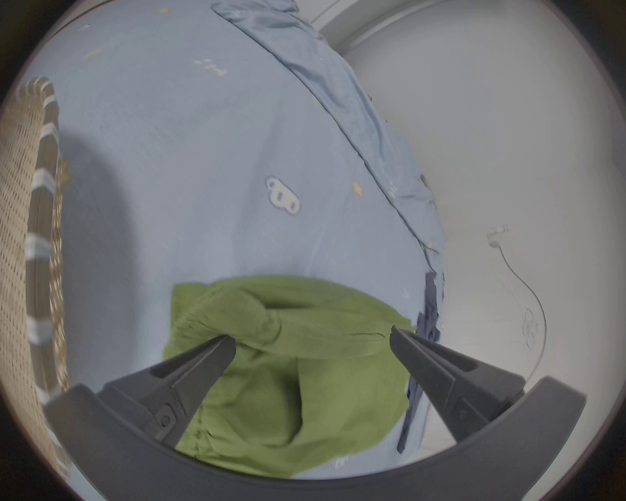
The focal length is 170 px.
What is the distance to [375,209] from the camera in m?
0.365

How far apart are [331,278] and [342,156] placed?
241 millimetres

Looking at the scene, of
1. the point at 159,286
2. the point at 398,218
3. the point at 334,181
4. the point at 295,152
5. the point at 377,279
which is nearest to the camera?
the point at 159,286

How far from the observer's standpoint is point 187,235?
0.118 m

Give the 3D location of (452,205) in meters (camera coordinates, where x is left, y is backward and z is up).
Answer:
(-1.272, -1.246, 0.409)

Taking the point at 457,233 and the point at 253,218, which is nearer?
the point at 253,218

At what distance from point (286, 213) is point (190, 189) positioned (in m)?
0.103

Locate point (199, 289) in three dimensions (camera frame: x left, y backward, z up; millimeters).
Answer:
(87, -114, -31)

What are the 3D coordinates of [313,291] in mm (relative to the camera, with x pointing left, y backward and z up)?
(0, -169, -42)

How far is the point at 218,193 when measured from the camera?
14.1 centimetres

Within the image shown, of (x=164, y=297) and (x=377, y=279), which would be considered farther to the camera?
(x=377, y=279)

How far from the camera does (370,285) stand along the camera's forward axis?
0.294 metres

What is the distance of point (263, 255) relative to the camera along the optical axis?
164 mm

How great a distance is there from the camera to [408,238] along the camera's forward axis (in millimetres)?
517

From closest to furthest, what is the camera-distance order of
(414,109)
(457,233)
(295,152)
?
(295,152), (414,109), (457,233)

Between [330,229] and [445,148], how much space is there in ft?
5.034

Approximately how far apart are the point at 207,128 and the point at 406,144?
0.697 m

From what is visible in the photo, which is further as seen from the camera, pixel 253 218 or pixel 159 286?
pixel 253 218

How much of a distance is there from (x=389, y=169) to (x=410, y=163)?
0.719 ft

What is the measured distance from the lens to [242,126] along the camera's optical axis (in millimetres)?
166

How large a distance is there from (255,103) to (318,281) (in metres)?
0.255

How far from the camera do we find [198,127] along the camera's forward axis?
129mm

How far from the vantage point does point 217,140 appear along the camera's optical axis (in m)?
0.143
